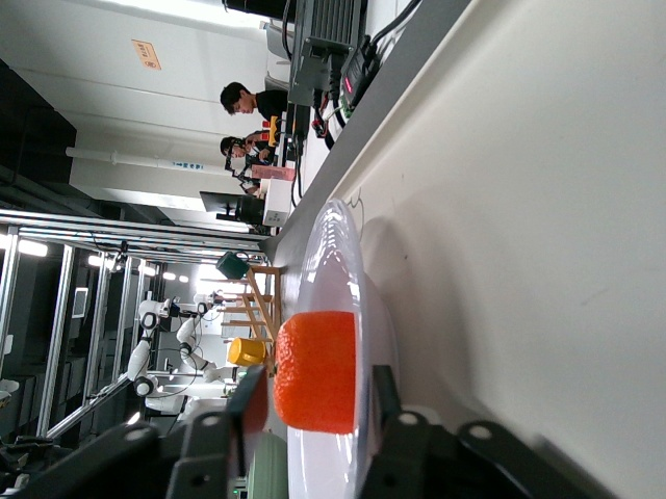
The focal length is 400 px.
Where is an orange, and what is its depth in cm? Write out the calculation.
Position in the image: (315, 350)
Opposite edges: (314, 312), (314, 430)
Size in pixels = 430 - 312 = 118 px
Actual size ≈ 5.9 cm
Depth = focal length × actual size / size in pixels = 400 × 5.9 / 118 = 20.0 cm
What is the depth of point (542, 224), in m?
0.12
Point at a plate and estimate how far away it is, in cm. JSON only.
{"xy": [327, 462], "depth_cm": 27.6}
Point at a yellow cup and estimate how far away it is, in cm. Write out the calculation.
Position in the image: (246, 352)
Opposite edges: (229, 350), (265, 355)
Size in pixels = √((265 - 229)² + (355 - 350)²) = 36 px
Actual size ≈ 8.9 cm
Depth = focal length × actual size / size in pixels = 400 × 8.9 / 36 = 98.9 cm
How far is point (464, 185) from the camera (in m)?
0.16
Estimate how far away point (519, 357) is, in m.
0.12
